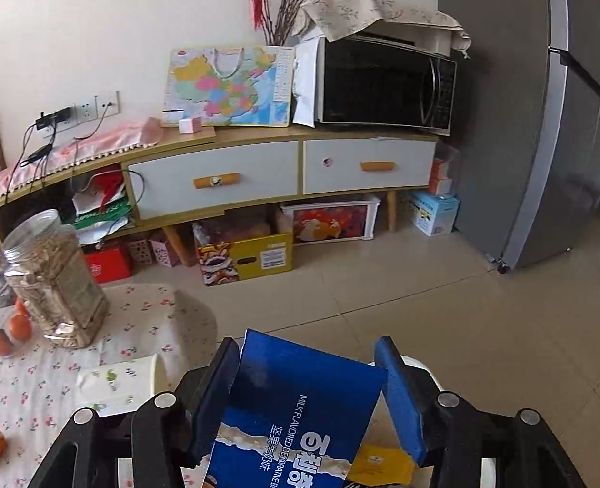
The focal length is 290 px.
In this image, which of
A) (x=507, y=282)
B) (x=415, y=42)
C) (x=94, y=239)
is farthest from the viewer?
(x=507, y=282)

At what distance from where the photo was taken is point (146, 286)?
1.221ft

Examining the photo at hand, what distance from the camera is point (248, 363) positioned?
0.344 ft

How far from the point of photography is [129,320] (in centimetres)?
31.4

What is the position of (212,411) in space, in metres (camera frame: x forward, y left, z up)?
(0.074, 0.027, -0.049)

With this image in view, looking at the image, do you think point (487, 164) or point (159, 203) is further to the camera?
point (487, 164)

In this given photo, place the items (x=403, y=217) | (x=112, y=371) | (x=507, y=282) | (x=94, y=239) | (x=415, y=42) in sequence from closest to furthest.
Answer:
(x=112, y=371) < (x=94, y=239) < (x=415, y=42) < (x=507, y=282) < (x=403, y=217)

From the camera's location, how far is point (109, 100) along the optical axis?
0.772m

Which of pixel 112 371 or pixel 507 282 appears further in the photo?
pixel 507 282

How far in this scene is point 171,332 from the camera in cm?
31.0

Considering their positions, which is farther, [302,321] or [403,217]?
[403,217]

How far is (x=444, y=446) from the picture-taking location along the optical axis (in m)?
0.054

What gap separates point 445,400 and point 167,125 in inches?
39.28

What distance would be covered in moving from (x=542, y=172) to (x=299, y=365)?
0.978m

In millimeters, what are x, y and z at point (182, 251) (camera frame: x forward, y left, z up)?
(894, 377, -18)

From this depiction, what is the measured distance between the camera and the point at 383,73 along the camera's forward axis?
69.8 centimetres

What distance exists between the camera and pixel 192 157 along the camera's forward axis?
0.721 meters

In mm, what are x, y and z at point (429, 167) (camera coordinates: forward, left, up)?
(954, -456, 281)

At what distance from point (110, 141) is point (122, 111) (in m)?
0.242

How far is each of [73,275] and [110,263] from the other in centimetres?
67.3

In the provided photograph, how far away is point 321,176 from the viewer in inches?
34.13

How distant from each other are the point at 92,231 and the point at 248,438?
0.818 metres

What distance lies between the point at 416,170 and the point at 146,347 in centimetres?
95.5
